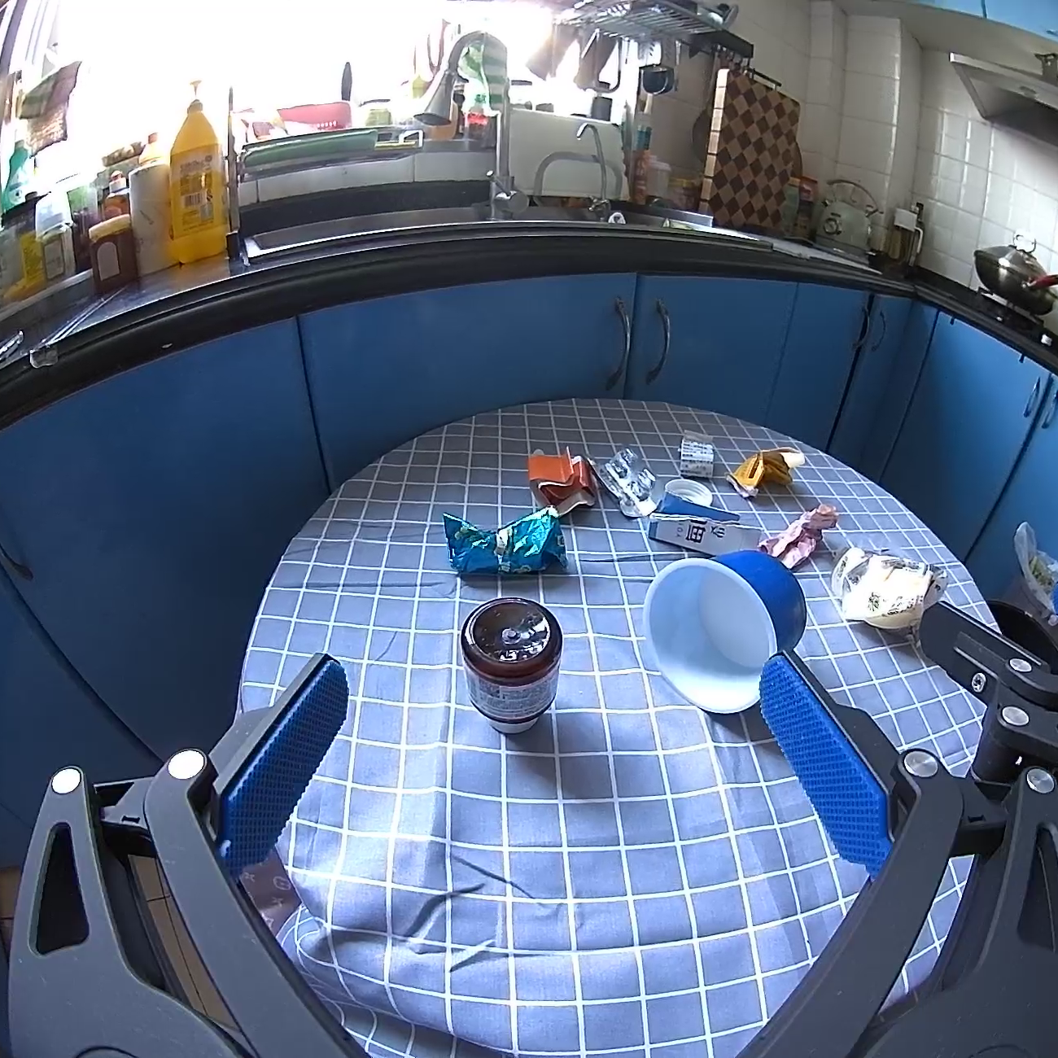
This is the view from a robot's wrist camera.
In this photo, the way the brown jar at <511, 640> must go, left or right, to reach the blue cup at <714, 615> is right.
Relative to the blue cup at <714, 615>, the teal wrapper at <529, 545> is on the left in the image.
the brown jar at <511, 640> is the destination; in depth from the camera, the teal wrapper at <529, 545> goes closer
